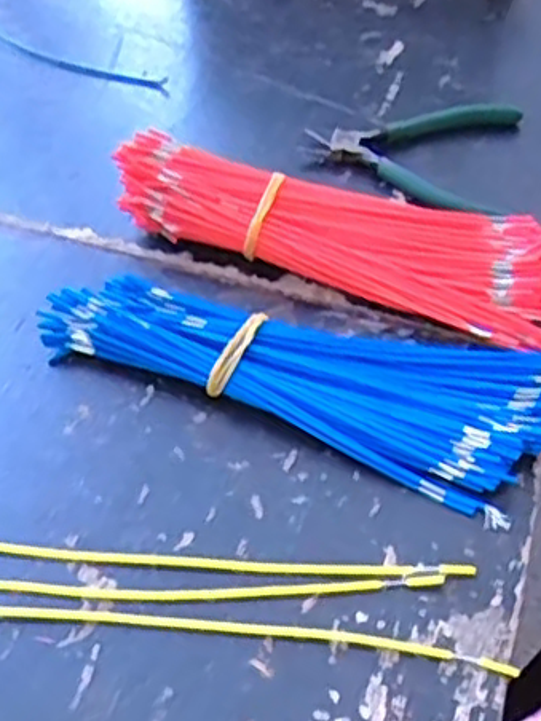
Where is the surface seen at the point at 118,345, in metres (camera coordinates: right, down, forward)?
(-0.072, -0.007, 0.461)

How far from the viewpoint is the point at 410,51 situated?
69.7 cm

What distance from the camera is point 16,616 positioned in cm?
37.6

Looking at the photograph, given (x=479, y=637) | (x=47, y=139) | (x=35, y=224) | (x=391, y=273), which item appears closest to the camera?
(x=479, y=637)

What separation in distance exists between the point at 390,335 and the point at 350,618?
0.16m

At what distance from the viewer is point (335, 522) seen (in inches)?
15.77

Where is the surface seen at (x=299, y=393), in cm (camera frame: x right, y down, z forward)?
(1.4, 1.5, 43.4)

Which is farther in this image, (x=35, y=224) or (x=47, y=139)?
(x=47, y=139)

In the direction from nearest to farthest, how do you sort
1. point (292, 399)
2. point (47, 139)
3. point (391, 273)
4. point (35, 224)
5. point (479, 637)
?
point (479, 637) < point (292, 399) < point (391, 273) < point (35, 224) < point (47, 139)

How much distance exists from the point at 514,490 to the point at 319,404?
96 millimetres

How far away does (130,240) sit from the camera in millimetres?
532

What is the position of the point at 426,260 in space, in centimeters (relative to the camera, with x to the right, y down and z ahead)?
(8.3, -5.3, 48.8)

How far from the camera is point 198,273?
1.700 ft

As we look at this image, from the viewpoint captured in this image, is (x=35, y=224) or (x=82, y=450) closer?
(x=82, y=450)

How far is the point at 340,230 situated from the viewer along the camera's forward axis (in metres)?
0.50

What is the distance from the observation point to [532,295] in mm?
475

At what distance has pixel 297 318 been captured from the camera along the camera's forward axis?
0.49 meters

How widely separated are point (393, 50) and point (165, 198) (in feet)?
0.93

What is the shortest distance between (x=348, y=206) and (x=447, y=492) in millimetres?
177

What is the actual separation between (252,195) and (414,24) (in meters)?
0.31

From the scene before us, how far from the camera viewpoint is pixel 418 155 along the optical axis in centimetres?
58.9

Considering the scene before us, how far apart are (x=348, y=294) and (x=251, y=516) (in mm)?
145

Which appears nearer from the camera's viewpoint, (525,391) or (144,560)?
(144,560)
